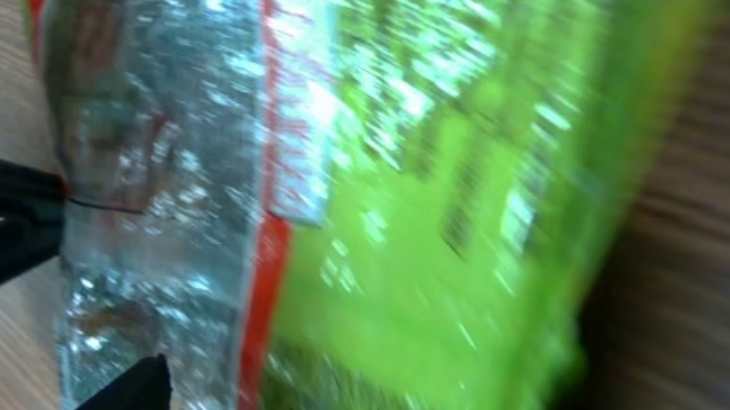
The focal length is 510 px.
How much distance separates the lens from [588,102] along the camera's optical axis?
0.068 metres

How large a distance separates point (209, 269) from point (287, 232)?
0.077ft

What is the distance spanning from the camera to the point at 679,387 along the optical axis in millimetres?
83

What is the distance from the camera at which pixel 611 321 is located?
0.085 m

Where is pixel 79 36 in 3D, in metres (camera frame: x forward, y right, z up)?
(0.122, -0.073, 0.043)

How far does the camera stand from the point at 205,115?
0.326ft

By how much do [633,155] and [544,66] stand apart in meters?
0.022

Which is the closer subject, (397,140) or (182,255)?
(397,140)

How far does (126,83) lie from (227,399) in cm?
7.5

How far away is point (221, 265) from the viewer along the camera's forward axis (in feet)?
0.319

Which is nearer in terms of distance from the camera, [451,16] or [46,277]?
[451,16]

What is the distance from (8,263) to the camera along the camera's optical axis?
129mm

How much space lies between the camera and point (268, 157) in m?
0.089

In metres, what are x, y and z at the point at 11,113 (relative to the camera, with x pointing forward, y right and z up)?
(0.162, -0.122, 0.032)

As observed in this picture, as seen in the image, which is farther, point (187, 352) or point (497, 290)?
point (187, 352)

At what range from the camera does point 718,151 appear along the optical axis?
74mm

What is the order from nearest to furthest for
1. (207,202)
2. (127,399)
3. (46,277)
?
1. (127,399)
2. (207,202)
3. (46,277)

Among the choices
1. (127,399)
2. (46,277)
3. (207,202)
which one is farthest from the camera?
(46,277)

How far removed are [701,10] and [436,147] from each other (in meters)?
0.039

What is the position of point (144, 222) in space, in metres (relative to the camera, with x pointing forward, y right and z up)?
(0.111, -0.050, -0.004)

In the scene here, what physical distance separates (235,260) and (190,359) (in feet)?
0.085

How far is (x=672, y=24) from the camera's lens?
0.071 meters

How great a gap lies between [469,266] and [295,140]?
0.035 metres
